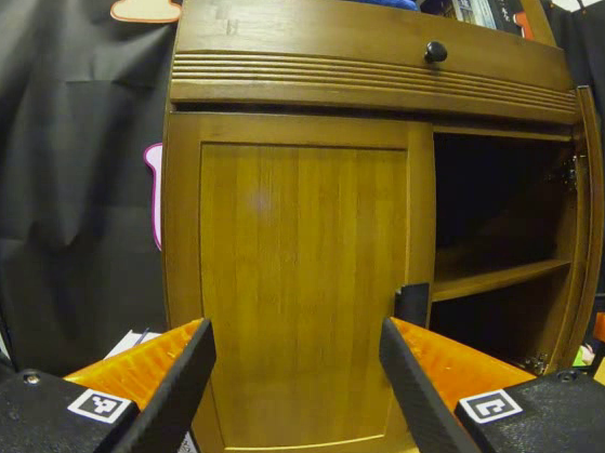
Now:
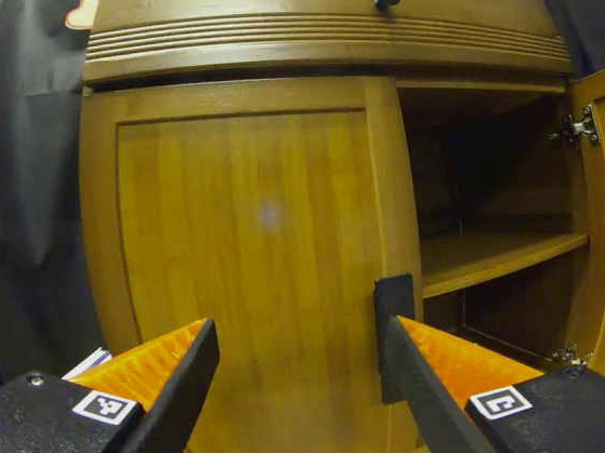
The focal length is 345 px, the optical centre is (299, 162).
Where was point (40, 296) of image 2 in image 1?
[65, 277]
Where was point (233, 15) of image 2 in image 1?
[305, 55]
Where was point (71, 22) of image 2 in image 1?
[117, 13]
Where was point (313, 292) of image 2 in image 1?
[349, 291]
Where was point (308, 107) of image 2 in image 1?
[364, 144]
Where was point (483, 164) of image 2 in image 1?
[488, 190]
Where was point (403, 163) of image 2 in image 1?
[430, 195]
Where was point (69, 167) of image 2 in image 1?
[106, 156]
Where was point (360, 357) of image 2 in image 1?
[377, 348]
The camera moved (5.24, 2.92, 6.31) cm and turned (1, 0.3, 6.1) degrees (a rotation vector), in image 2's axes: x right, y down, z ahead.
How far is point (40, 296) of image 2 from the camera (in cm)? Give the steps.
Same point in image 1: (65, 277)
Lens distortion: too large to triangulate
Depth by eye ~ 48.9 cm
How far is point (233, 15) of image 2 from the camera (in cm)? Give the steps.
Same point in image 1: (305, 55)
Lens distortion: too large to triangulate
Depth by eye ~ 27.7 cm
